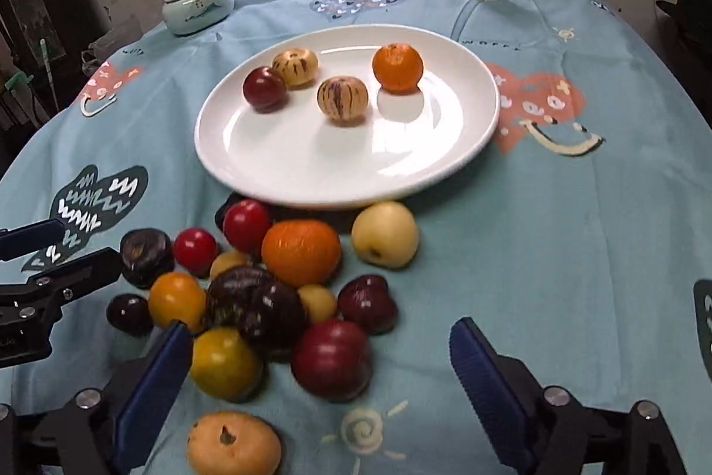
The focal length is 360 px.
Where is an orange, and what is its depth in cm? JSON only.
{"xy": [300, 252], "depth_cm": 19.5}
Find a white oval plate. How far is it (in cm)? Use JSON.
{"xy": [287, 156], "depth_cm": 28.4}
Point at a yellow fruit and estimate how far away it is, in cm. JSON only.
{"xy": [225, 366], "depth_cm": 16.2}
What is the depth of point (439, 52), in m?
0.310
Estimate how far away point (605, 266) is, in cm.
17.7
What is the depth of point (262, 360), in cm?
17.8
